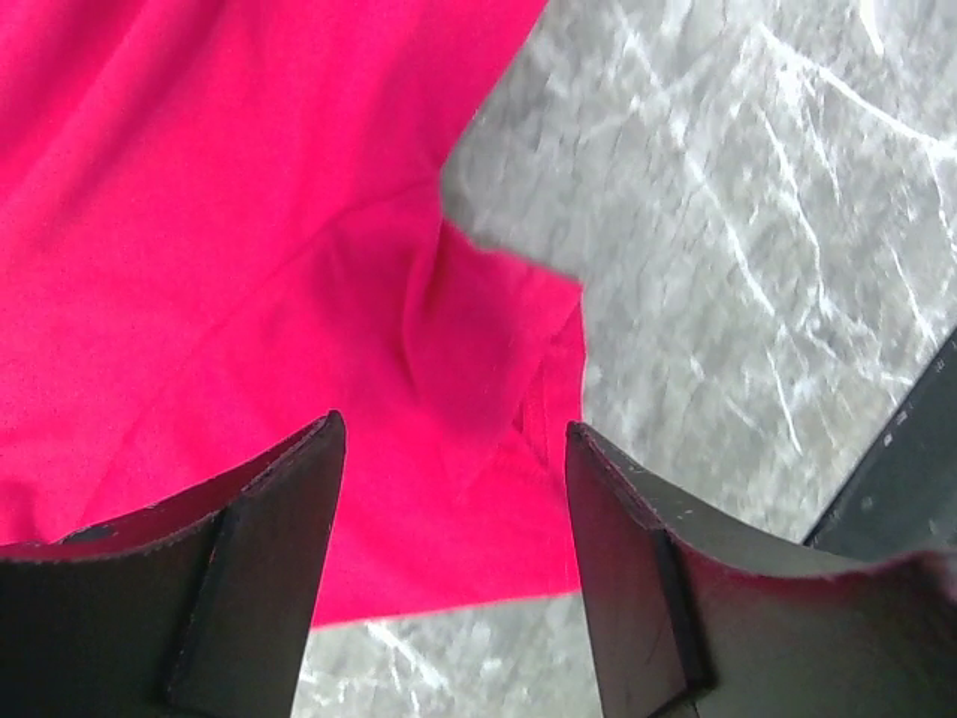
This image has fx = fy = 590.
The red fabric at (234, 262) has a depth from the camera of 7.2 inches.
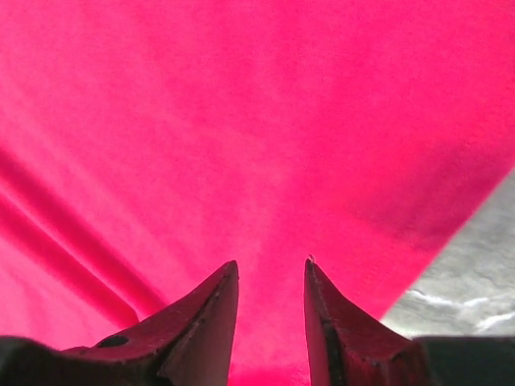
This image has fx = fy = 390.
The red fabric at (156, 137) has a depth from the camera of 7.1 inches.
